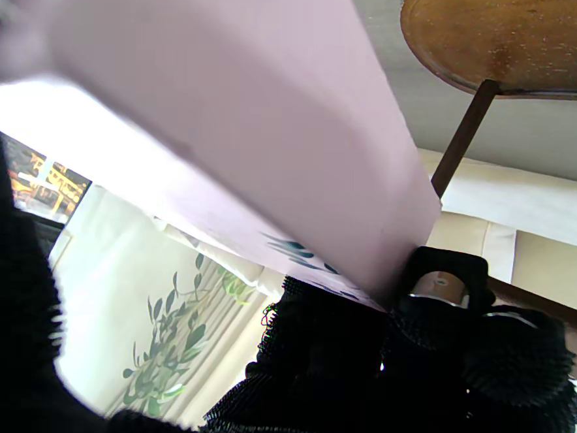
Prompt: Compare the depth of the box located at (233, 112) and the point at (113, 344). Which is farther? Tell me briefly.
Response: The point at (113, 344) is further away.

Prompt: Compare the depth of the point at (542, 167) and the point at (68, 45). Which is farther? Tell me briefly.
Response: The point at (542, 167) is further away.

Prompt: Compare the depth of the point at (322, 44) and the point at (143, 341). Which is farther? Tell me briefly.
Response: The point at (143, 341) is further away.

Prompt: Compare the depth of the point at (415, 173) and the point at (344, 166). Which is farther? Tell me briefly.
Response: The point at (415, 173) is further away.

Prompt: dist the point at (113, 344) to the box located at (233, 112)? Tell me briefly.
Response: Estimated: 88.0 cm.

